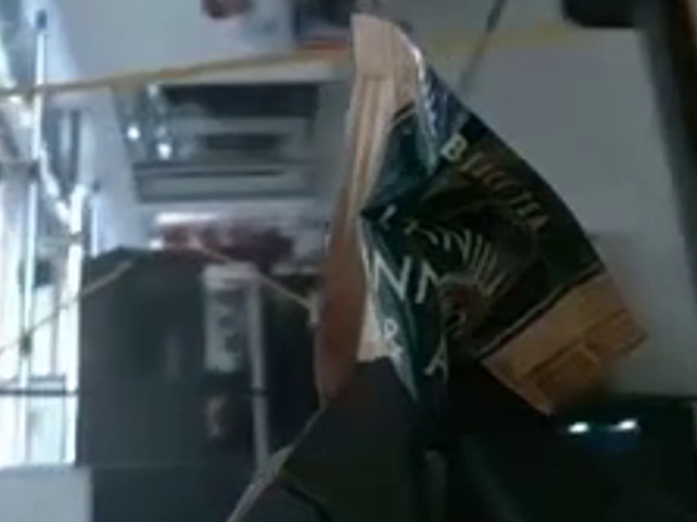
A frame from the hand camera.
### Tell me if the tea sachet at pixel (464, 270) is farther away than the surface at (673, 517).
yes

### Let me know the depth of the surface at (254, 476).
Roughly 278 centimeters.

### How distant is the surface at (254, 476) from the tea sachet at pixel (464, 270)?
It comes to 275 centimeters.

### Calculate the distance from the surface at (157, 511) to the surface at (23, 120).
Estimated: 177 centimeters.

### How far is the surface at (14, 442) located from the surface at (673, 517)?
That's roughly 349 centimeters.

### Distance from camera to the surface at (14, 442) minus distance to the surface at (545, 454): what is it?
It's 324 centimeters farther away.

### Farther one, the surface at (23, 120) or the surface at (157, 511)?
My answer is the surface at (23, 120).

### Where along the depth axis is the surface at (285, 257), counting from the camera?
Depth: 288 centimeters.

